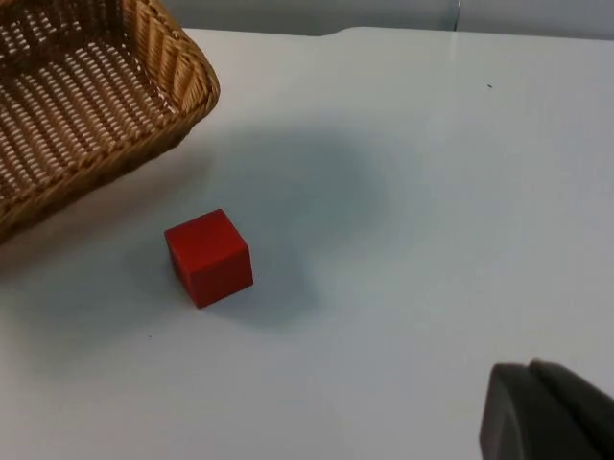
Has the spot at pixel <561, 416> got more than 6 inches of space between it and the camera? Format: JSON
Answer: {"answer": false}
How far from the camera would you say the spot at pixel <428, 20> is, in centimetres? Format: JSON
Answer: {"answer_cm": 75.0}
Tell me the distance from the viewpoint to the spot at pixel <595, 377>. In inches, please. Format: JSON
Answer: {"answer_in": 16.4}
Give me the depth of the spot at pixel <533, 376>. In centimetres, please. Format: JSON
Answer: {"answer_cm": 11.1}
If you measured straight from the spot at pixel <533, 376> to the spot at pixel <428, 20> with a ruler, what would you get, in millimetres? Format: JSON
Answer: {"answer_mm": 721}
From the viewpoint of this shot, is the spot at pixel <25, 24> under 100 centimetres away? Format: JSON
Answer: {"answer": true}
